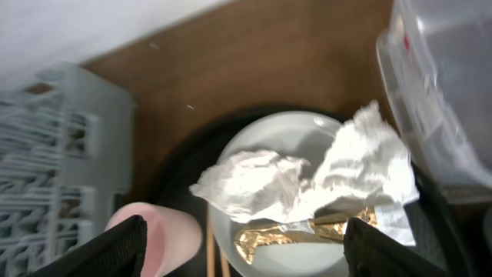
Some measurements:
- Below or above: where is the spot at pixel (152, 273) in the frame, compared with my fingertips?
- below
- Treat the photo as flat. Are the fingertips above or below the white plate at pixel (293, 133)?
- below
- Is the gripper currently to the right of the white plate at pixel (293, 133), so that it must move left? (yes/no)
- no
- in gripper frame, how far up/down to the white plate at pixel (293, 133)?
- down by 4.6 cm
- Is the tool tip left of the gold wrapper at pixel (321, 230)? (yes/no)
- yes
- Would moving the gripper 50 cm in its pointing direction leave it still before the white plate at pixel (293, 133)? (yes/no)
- no
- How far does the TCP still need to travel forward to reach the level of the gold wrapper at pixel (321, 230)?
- 9.7 cm
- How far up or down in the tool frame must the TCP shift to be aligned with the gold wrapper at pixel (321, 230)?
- down by 9.7 cm
